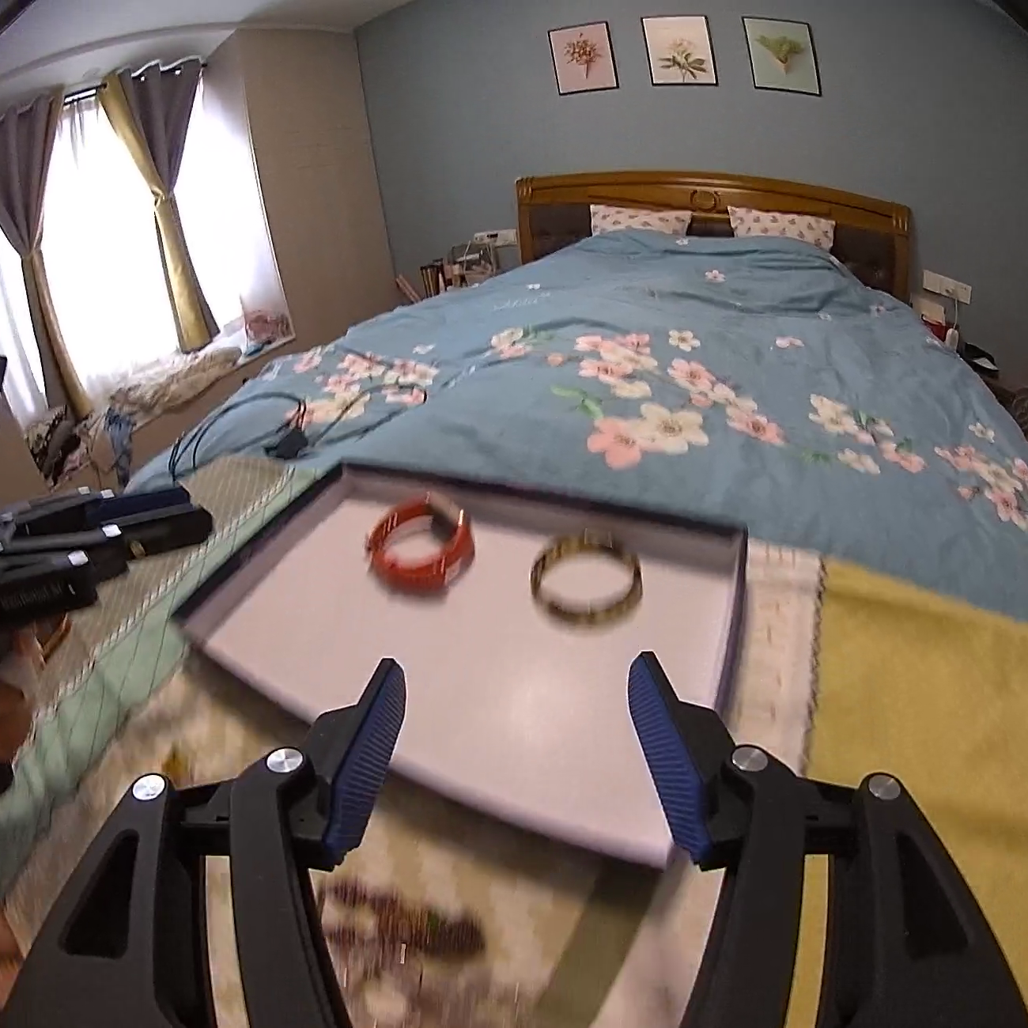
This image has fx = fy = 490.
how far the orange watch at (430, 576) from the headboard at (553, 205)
approximately 89.2 in
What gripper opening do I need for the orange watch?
approximately 2.5 in
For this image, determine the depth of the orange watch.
approximately 10.9 in
